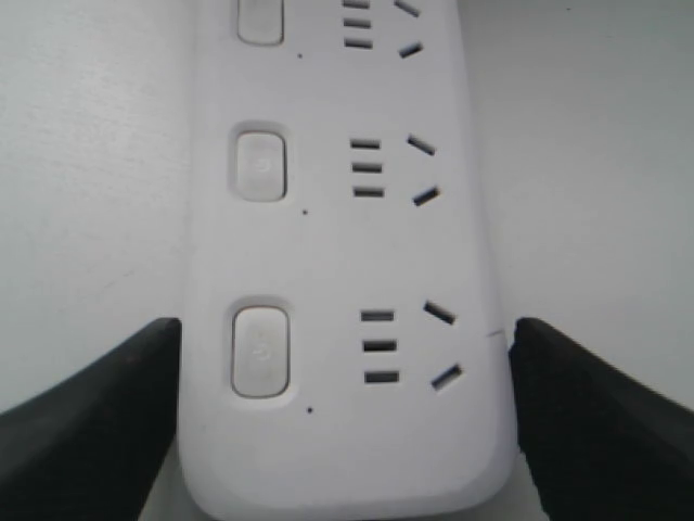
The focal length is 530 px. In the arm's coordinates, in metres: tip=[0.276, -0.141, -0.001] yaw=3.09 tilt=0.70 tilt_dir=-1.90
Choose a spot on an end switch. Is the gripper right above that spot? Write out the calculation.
End switch: pixel (260, 350)
Where the gripper would land: (352, 378)
Gap right in the image ~ -0.021 m
Gap up in the image ~ 0.005 m
Image right, in the arm's axes = (cos(yaw), sin(yaw)) = (cos(3.09), sin(3.09)) = (-0.999, 0.052)
Image up, in the arm's axes = (-sin(yaw), cos(yaw)) = (-0.052, -0.999)
Move = gap right * image right + gap up * image up = -0.021 * (-0.999, 0.052) + 0.005 * (-0.052, -0.999) = (0.021, -0.006) m
Target = tip + move = (0.276, -0.141) + (0.021, -0.006) = (0.297, -0.147) m
Distance to move = sqrt(0.021**2 + (-0.006)**2) = 0.022 m
Lined up (within 0.02 m)? 0.022 >= 0.02, so no
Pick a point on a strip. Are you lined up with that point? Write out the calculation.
Strip: pixel (347, 250)
Where the gripper would land: (352, 378)
Gap right in the image ~ -0.004 m
Gap up in the image ~ 0.027 m
Image right, in the arm's axes = (cos(yaw), sin(yaw)) = (cos(3.09), sin(3.09)) = (-0.999, 0.052)
Image up, in the arm's axes = (-sin(yaw), cos(yaw)) = (-0.052, -0.999)
Move = gap right * image right + gap up * image up = -0.004 * (-0.999, 0.052) + 0.027 * (-0.052, -0.999) = (0.003, -0.027) m
Target = tip + move = (0.276, -0.141) + (0.003, -0.027) = (0.279, -0.168) m
Distance to move = sqrt(0.003**2 + (-0.027)**2) = 0.027 m
Lined up (within 0.02 m)? 0.027 >= 0.02, so no
